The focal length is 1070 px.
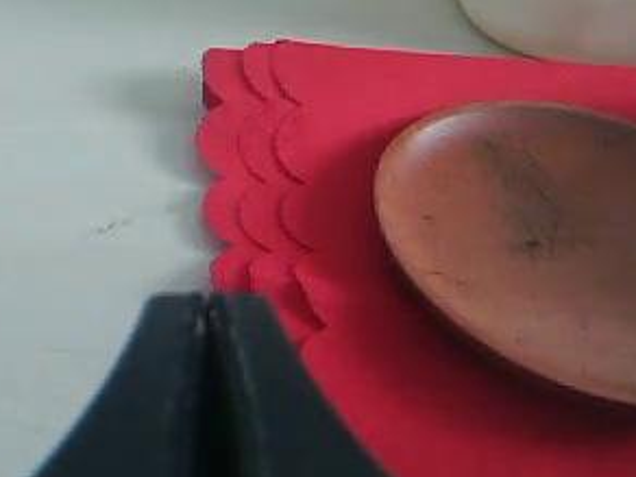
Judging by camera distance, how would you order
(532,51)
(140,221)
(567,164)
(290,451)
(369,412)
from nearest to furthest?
1. (290,451)
2. (369,412)
3. (140,221)
4. (567,164)
5. (532,51)

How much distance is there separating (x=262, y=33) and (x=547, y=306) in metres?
0.185

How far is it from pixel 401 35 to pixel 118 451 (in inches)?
16.72

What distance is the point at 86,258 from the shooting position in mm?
357

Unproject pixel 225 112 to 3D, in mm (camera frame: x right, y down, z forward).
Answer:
(-35, -48, 408)

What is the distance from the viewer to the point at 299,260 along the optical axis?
1.195 ft

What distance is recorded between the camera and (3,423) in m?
0.306

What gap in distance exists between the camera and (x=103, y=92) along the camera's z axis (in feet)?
1.392

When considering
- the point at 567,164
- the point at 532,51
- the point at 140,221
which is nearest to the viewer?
the point at 140,221

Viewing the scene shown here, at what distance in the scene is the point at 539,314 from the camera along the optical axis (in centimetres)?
36.1

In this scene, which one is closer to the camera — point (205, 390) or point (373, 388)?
point (205, 390)

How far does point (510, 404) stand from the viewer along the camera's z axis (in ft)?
1.112

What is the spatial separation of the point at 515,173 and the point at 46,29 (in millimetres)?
205

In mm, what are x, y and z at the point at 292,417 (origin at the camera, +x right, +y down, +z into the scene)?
(-2, 15, 92)

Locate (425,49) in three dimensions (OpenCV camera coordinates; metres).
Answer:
(0.049, -0.086, 0.487)

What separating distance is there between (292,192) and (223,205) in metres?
0.027

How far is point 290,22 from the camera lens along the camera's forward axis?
48.5cm

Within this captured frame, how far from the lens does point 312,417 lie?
0.302 feet

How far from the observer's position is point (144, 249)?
0.365 metres

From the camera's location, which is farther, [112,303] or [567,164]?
[567,164]

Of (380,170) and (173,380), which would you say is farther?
(380,170)

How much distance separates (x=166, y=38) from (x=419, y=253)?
6.45 inches

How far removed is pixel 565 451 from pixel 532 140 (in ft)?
0.443
